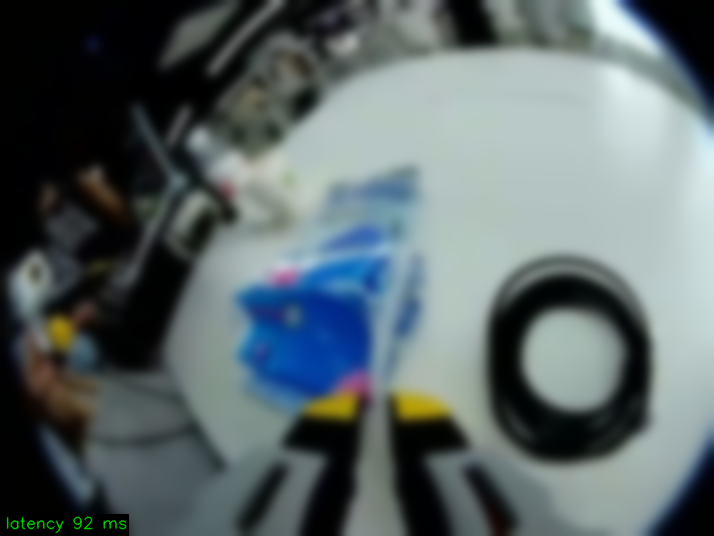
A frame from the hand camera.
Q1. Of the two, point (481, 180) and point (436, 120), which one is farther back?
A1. point (436, 120)

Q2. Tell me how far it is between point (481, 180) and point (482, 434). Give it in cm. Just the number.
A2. 19.6

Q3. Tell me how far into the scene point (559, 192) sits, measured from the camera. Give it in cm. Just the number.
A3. 13.8

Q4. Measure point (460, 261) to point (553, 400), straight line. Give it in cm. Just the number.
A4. 11.1

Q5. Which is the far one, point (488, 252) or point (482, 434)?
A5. point (488, 252)

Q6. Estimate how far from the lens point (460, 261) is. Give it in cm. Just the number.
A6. 15.5

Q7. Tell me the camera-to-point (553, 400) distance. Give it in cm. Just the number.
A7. 8.5

